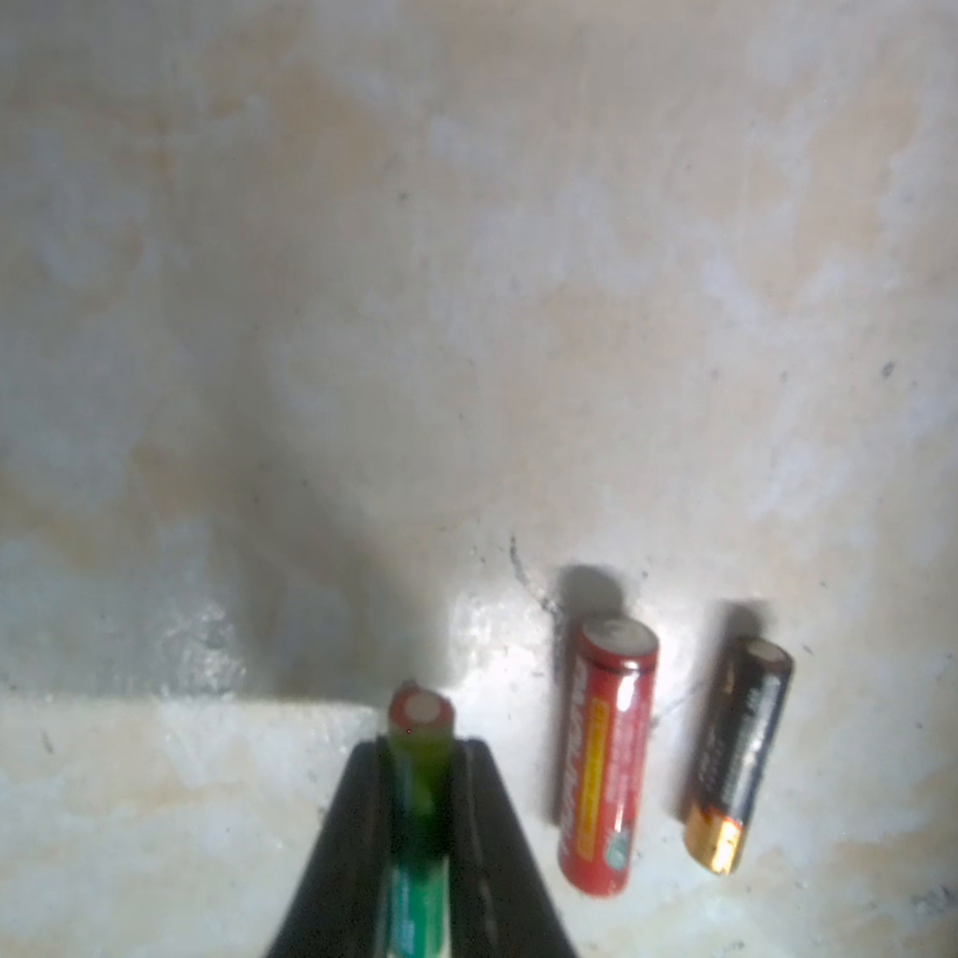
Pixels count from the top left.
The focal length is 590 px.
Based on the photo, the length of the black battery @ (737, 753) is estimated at 4 cm.
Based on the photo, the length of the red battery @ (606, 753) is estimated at 5 cm.
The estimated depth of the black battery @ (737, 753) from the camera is 11 cm.
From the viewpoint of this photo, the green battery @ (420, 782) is 8 cm away.
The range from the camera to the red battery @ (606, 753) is 10 cm.
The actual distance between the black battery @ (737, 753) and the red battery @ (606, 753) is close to 3 cm.
